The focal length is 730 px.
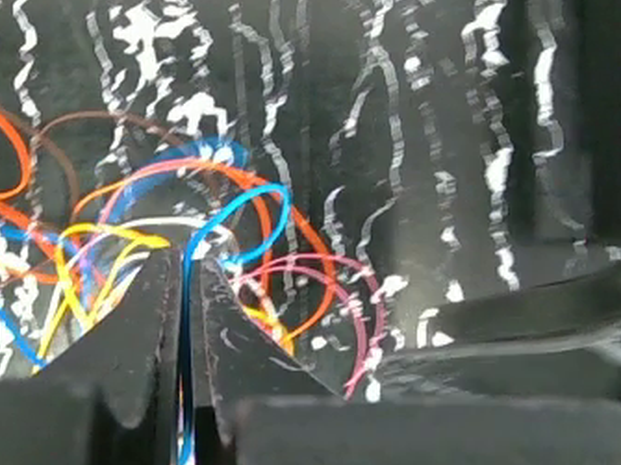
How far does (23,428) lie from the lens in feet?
0.107

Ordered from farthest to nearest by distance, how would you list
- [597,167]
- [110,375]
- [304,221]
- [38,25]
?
1. [597,167]
2. [304,221]
3. [38,25]
4. [110,375]

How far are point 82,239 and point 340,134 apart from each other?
158 millimetres

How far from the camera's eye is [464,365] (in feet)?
0.850

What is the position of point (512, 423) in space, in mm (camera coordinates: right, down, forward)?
(10, 9, 38)

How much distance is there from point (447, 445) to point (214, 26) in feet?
1.248

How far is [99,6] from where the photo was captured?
1.202 feet

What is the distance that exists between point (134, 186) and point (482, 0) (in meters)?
0.247

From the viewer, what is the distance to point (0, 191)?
34.8 cm

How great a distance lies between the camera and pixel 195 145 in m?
0.387

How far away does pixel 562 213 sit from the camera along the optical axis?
0.479 meters

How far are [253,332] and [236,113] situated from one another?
0.305 meters

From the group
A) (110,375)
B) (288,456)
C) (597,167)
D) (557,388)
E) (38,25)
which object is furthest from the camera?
(597,167)

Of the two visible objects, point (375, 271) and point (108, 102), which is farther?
point (375, 271)

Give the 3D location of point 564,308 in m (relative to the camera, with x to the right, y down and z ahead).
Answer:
(0.106, 0.032, 0.329)

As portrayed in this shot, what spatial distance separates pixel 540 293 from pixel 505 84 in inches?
6.89

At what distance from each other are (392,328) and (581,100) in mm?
195

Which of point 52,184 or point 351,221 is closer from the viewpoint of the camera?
point 52,184

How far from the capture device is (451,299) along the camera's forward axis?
17.63 inches

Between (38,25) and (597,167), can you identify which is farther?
(597,167)

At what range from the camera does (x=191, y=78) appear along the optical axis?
38.6 centimetres

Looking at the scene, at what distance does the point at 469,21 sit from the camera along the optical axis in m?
0.454

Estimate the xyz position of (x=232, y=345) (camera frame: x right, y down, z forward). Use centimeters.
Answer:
(-1.1, 1.5, 9.7)
